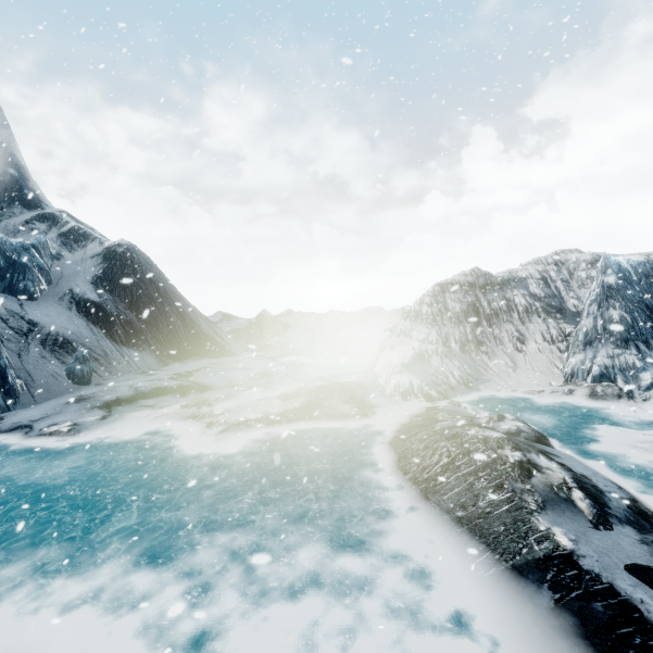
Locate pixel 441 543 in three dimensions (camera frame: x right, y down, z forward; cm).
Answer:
(183, 347, 565)

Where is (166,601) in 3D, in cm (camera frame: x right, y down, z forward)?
(-232, 398, 509)

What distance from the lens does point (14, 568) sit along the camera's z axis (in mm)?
6003

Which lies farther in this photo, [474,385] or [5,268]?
[5,268]

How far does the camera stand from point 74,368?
19.4 m

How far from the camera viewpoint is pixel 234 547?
6.13m

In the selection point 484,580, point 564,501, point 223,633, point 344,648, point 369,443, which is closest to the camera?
point 344,648

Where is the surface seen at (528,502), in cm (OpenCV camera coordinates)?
(329, 287, 577)

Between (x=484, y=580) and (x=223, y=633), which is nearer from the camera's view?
(x=223, y=633)

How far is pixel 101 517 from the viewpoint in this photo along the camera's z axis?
7403 millimetres

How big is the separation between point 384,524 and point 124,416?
11647 millimetres

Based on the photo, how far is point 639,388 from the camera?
11706 millimetres

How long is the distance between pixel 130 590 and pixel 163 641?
1.26m

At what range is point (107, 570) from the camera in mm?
5779

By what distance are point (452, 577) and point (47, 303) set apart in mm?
27440

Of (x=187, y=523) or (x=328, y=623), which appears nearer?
(x=328, y=623)

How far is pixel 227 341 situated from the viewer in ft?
109

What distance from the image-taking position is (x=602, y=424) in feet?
33.2

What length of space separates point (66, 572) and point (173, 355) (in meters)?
21.7

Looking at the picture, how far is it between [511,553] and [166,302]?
29018 mm

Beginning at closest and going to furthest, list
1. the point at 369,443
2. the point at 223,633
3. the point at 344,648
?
1. the point at 344,648
2. the point at 223,633
3. the point at 369,443

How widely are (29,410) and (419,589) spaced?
58.0 feet

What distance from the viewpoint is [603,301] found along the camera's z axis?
15.1 meters
